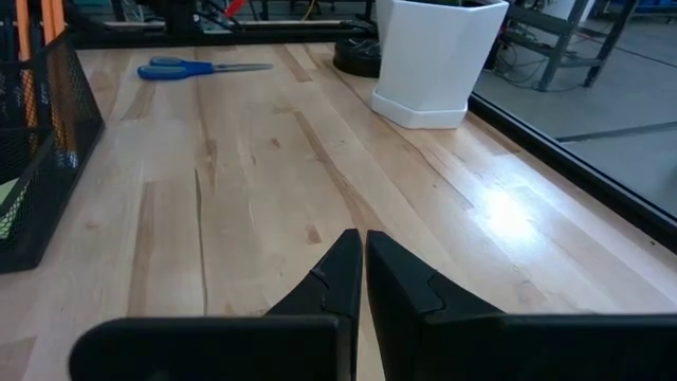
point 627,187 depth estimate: 313 millimetres
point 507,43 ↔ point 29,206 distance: 3658 millimetres
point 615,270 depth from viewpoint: 253 millimetres
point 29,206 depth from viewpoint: 220 millimetres
